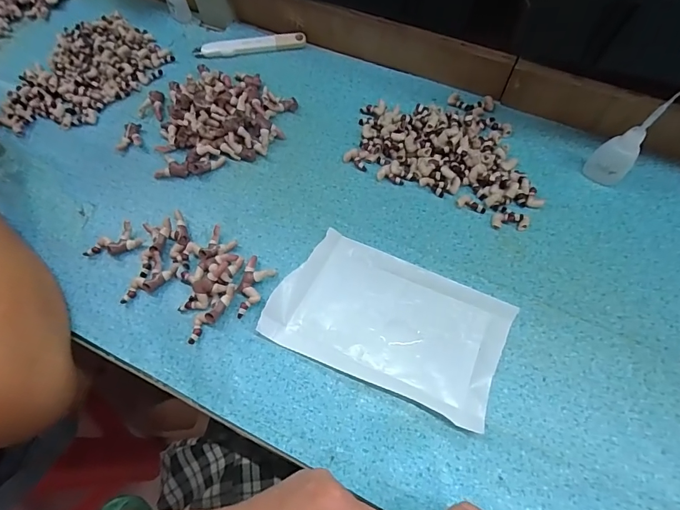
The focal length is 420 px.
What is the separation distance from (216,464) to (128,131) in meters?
0.384

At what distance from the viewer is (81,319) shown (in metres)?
0.388

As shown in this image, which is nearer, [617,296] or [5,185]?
[617,296]

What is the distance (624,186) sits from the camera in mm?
420

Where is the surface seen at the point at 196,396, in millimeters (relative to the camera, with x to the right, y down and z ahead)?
(-122, 121, 354)

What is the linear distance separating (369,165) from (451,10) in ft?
0.569

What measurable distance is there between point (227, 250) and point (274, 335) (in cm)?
9.9

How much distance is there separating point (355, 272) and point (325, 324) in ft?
0.185

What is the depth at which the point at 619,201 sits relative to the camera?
415 millimetres

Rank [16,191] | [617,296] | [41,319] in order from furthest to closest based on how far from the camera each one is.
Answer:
[16,191]
[617,296]
[41,319]

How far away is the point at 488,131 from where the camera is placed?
0.444 m

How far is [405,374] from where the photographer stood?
0.354 meters

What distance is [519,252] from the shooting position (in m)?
0.396

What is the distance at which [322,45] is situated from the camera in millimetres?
523

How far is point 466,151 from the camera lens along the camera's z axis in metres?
0.417

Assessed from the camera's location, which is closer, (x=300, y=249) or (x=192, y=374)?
(x=192, y=374)

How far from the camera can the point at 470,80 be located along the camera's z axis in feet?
1.527

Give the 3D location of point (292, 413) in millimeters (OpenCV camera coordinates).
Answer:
(-40, 132, 347)

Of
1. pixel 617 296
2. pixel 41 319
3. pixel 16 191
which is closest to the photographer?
pixel 41 319

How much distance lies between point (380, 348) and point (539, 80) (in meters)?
0.318

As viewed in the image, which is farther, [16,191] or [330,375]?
[16,191]

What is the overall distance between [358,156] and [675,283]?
1.049 ft

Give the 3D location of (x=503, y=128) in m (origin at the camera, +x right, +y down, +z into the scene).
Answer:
(0.176, -0.137, 0.449)
